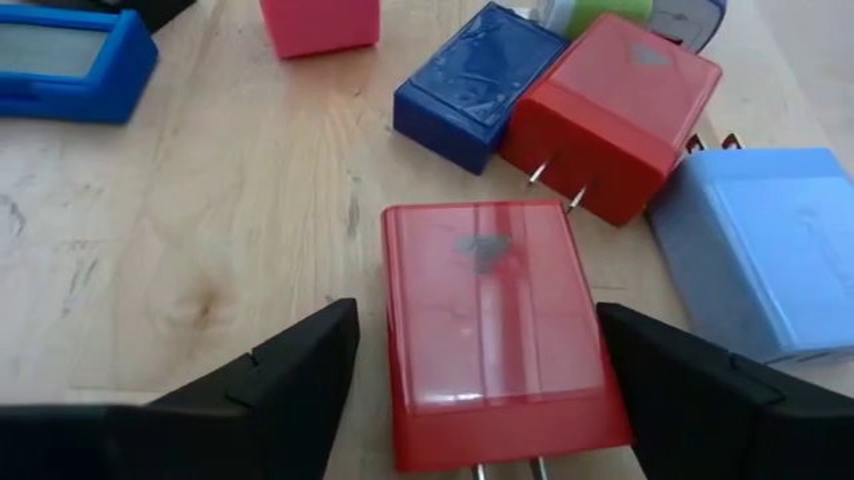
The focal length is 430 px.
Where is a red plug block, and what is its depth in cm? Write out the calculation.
Pixel: (606, 115)
Opposite edges: (539, 80), (679, 152)
Span in the image = sqrt((679 - 539)^2 + (152 - 80)^2) = 157 px
Physical span ≈ 4.3 cm
Distance from the camera = focal length * physical span / span in the image = 430 * 4.3 / 157 = 11.8 cm
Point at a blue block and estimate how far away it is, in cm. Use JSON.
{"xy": [455, 99], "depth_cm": 13.2}
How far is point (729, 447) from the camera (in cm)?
6.2
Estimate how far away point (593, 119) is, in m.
0.12
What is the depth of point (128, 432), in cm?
3.8
